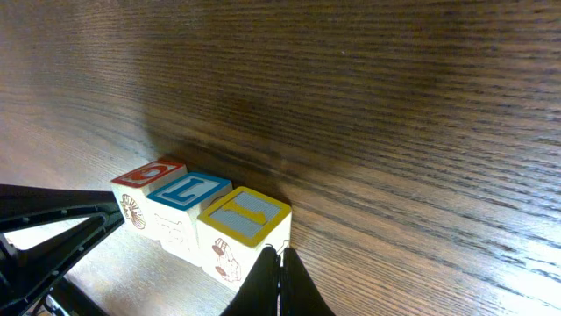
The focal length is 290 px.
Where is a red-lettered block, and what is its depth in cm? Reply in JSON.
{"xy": [133, 185], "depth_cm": 13.8}
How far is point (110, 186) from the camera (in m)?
0.231
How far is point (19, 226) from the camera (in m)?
0.130
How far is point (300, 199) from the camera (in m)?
0.121
